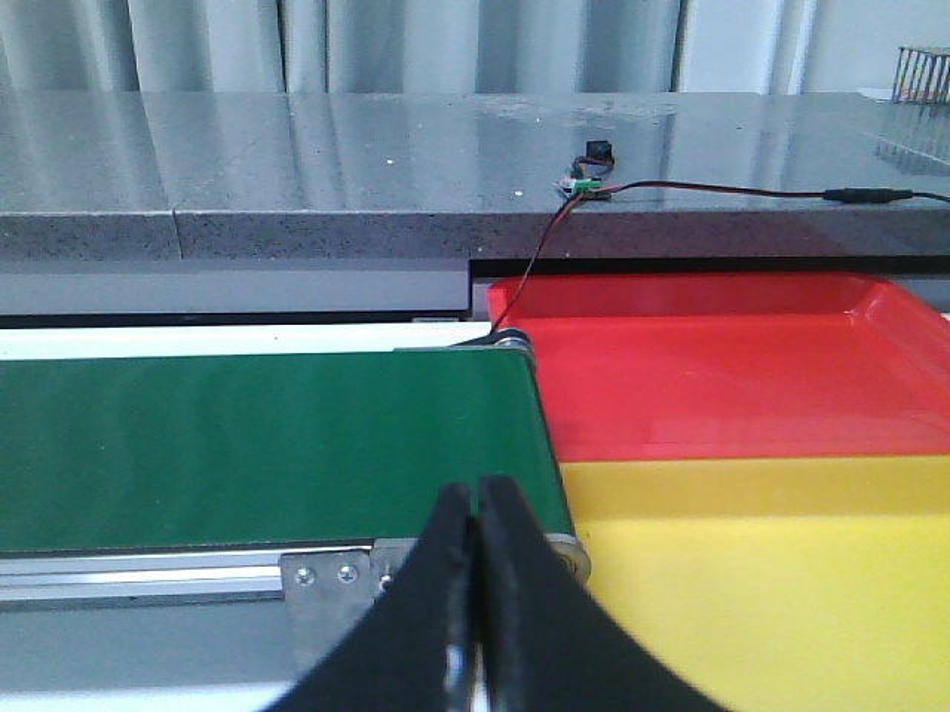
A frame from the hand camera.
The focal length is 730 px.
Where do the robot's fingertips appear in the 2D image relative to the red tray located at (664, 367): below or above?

below

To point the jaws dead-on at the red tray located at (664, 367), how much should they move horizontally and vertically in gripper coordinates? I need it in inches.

5.3 right; 5.3 down

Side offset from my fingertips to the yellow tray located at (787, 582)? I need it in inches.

5.6 right

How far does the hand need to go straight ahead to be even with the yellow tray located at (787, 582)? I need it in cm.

18.5

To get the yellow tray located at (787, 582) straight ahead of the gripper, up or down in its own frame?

down

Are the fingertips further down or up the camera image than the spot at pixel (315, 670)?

up

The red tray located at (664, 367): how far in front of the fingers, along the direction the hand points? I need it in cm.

39.6

